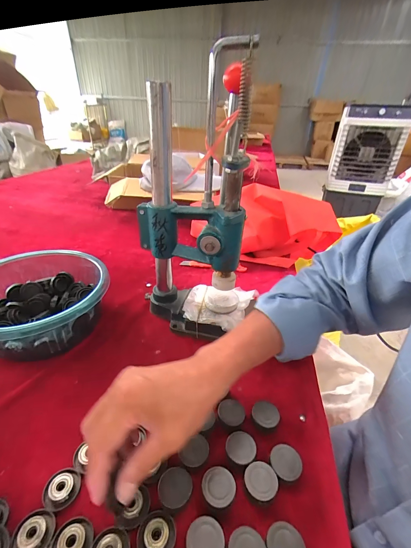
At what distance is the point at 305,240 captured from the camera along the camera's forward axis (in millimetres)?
646

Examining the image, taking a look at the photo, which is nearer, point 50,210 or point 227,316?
point 227,316

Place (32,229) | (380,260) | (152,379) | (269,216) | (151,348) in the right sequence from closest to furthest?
(152,379), (380,260), (151,348), (269,216), (32,229)

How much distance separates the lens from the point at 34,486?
25.8cm

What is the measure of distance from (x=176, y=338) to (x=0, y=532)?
0.907 ft

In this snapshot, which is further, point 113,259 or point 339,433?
point 113,259

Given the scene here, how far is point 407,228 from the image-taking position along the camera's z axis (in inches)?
10.45

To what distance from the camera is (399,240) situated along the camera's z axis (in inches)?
10.64

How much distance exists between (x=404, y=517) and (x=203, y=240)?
1.191ft

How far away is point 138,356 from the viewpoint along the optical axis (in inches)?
15.68

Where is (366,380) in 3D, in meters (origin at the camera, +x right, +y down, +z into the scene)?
(0.372, 0.245, 0.595)

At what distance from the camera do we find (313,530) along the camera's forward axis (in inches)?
9.25

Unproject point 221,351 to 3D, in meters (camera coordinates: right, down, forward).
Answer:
(0.016, 0.080, 0.265)

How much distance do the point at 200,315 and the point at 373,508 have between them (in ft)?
1.026

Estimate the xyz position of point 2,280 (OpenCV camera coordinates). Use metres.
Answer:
(-0.353, 0.012, 0.448)

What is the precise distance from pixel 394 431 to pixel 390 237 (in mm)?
206

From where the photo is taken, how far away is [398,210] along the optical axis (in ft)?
0.947

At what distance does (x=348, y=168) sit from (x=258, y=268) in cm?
235.6

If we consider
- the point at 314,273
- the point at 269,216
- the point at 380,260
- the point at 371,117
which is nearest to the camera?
the point at 380,260

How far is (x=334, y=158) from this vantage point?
2389mm

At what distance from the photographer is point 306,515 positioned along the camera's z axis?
244mm

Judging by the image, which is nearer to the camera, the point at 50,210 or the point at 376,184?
the point at 50,210

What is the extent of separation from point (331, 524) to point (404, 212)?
0.322 meters
